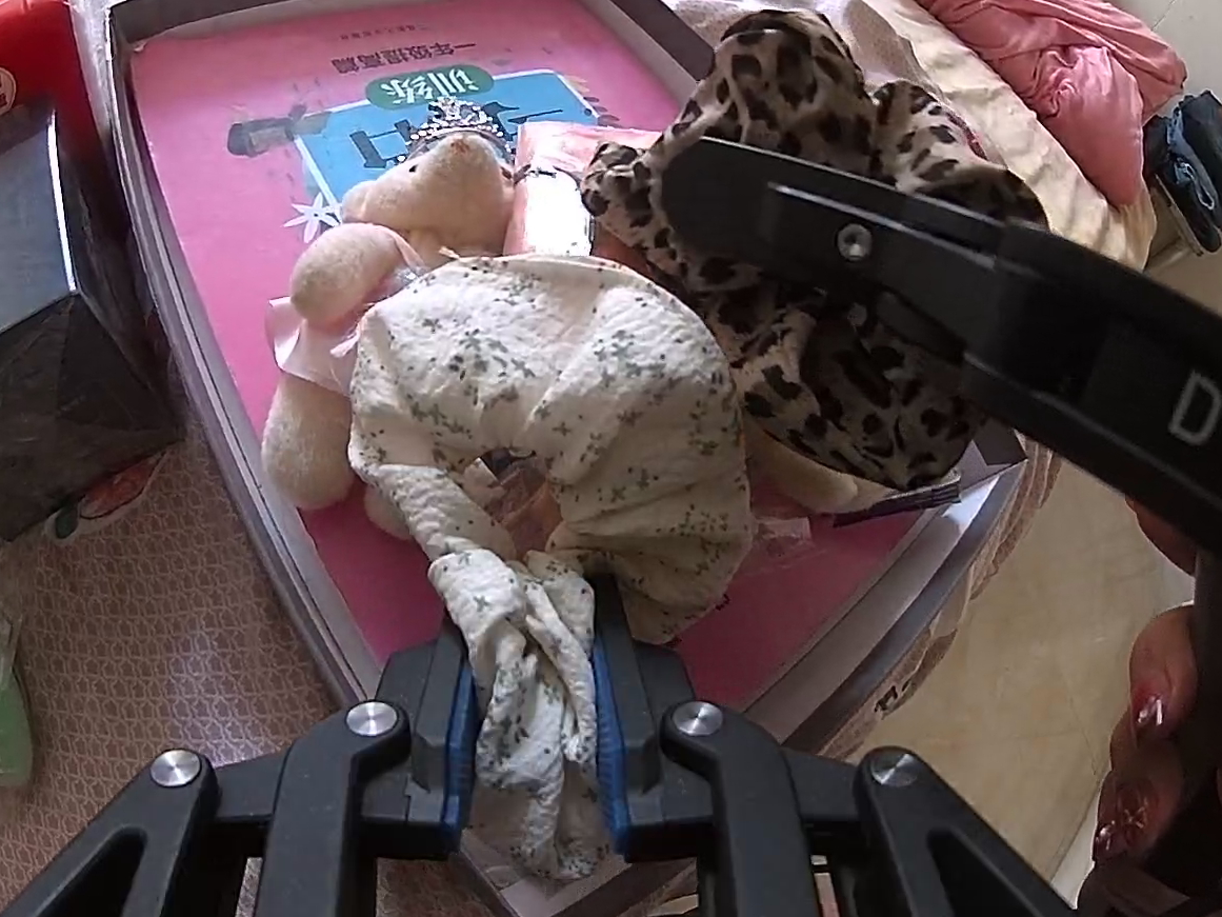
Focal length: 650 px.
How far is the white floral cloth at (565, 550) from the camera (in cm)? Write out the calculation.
Physical size ≈ 5.5 cm
Endpoints: (439, 595), (748, 486)
Size in pixels = √((748 − 439)² + (595 − 486)²) = 328 px
Depth = focal length × physical size / size in pixels = 650 × 5.5 / 328 = 10.9 cm
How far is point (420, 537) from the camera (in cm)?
10.3
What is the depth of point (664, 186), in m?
0.104
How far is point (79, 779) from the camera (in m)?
0.106
